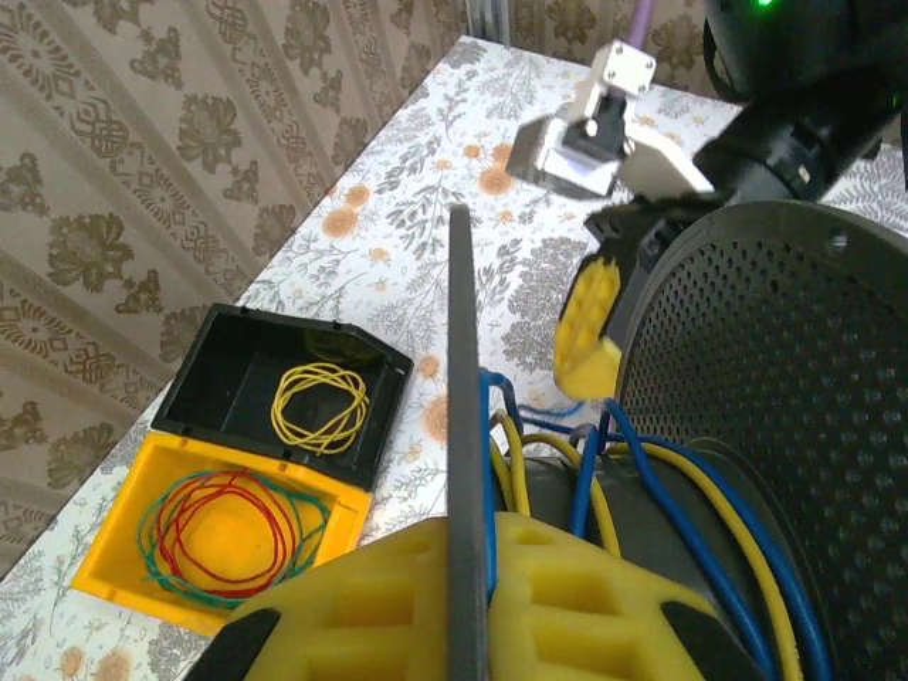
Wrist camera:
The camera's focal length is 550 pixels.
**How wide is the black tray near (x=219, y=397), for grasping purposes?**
roughly 4.6 inches

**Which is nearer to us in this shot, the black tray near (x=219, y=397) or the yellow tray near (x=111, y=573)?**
the yellow tray

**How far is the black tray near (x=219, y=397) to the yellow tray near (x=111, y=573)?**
roughly 6.4 inches

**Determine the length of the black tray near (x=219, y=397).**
roughly 7.2 inches

